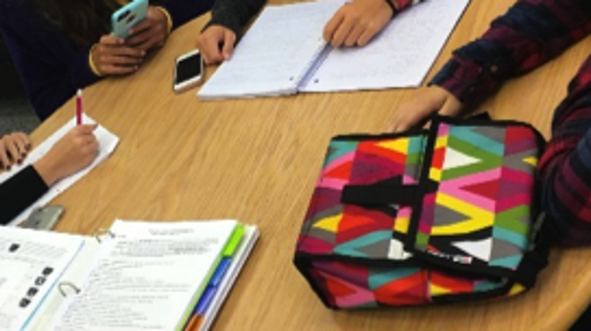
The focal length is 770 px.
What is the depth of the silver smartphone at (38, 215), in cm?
141.3
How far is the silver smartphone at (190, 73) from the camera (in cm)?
163.1
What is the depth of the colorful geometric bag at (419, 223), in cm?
91.8
